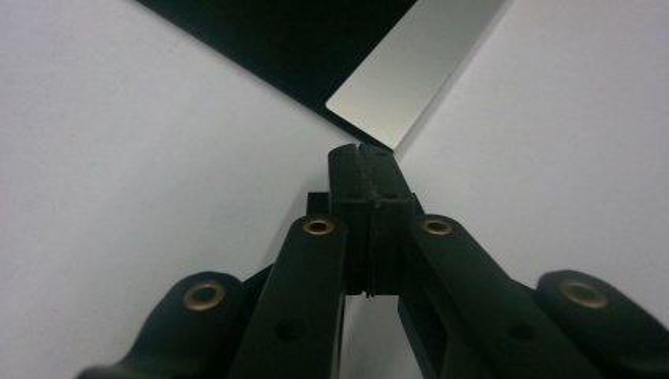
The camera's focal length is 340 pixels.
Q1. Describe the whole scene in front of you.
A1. Your black gripper, with brass-coloured rings at its joints, reaches up from the bottom of the view. Beyond its tips is the corner of a dark, flat object with a silver-grey band along one edge. Everything is set against a plain, pale surface with soft shadows.

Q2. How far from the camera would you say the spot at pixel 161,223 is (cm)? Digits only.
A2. 10.6

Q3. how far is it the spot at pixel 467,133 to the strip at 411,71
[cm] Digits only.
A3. 3.3

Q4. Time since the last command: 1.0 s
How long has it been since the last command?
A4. 1.0 s

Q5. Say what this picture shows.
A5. A black robot gripper points toward the corner of a flat black object with a silver section, on a pale surface.

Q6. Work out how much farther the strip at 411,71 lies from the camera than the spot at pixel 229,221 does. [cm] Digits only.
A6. 2.8

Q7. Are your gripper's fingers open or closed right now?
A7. Your gripper's fingers are closed, with their tips pressed together.

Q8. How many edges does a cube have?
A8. Twelve edges

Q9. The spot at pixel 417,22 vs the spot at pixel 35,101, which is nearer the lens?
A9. spot at pixel 35,101

